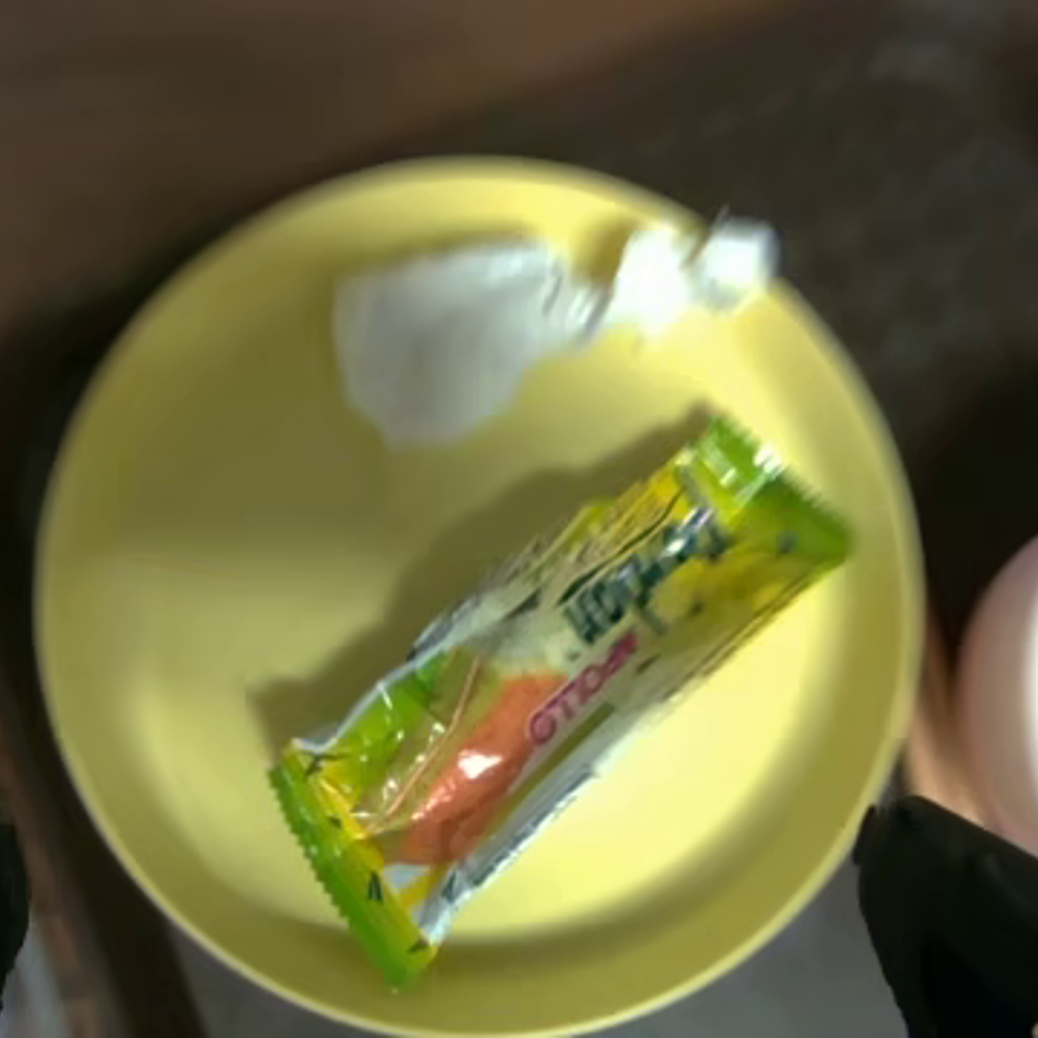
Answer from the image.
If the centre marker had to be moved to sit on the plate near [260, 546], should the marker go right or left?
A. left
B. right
A

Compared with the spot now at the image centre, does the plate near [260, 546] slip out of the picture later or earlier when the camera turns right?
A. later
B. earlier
B

